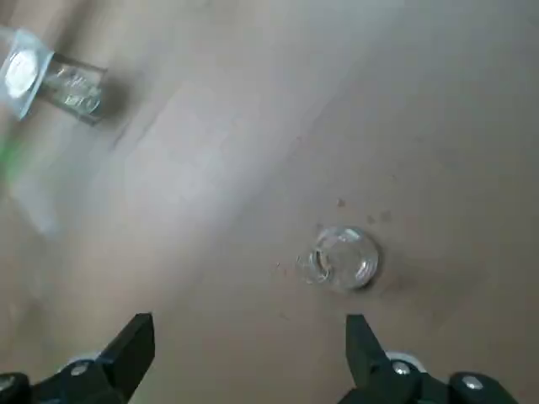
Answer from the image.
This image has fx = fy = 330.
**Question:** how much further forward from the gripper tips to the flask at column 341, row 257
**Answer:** Projected onto the approach axis, the distance from the fingertips to the flask at column 341, row 257 comes to 286 mm.

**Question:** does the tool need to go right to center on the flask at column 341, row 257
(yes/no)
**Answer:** yes

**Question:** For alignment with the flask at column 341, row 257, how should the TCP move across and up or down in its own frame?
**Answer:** The sideways and vertical offset from the gripper's axis to the flask at column 341, row 257 is 104 mm right and 52 mm down.

